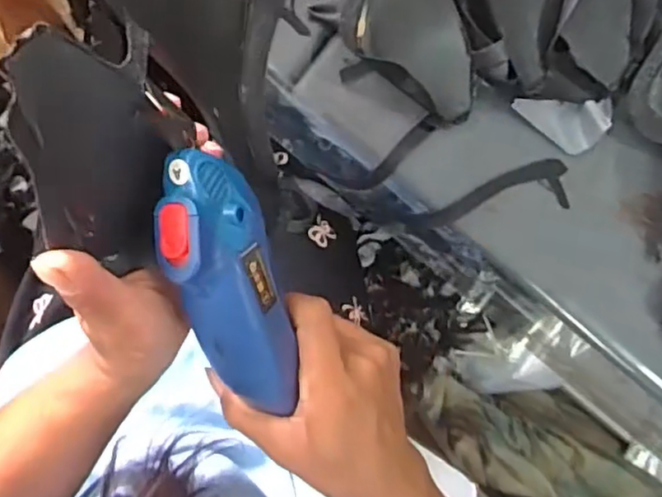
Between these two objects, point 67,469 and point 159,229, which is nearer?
point 159,229

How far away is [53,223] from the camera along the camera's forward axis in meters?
0.219

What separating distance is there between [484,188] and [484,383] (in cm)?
87.1

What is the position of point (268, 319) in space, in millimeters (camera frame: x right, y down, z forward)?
(-28, 31, 279)

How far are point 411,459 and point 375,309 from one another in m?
0.779

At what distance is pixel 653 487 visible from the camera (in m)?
1.285

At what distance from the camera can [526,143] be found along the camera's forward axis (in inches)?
17.35

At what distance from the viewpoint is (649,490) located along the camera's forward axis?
51.13 inches

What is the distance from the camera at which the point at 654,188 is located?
0.463 metres

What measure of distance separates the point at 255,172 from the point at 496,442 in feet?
3.218

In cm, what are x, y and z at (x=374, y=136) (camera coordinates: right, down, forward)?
(2.7, -7.3, 42.2)

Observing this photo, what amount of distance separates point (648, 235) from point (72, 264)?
0.397 meters

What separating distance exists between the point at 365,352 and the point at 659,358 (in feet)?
0.907

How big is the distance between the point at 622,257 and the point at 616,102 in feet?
0.376

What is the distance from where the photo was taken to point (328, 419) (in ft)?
0.987

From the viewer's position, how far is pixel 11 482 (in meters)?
0.317

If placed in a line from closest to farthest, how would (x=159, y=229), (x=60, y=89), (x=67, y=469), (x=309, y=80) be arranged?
1. (x=60, y=89)
2. (x=159, y=229)
3. (x=67, y=469)
4. (x=309, y=80)

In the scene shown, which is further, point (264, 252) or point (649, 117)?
point (649, 117)

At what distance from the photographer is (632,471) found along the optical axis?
1.256 meters

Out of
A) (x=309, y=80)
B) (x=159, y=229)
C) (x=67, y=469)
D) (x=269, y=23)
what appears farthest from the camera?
(x=309, y=80)

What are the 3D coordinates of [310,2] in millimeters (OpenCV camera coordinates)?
(-14, -155, 404)

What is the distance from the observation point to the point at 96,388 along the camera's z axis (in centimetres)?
30.5

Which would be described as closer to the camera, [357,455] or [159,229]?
[159,229]
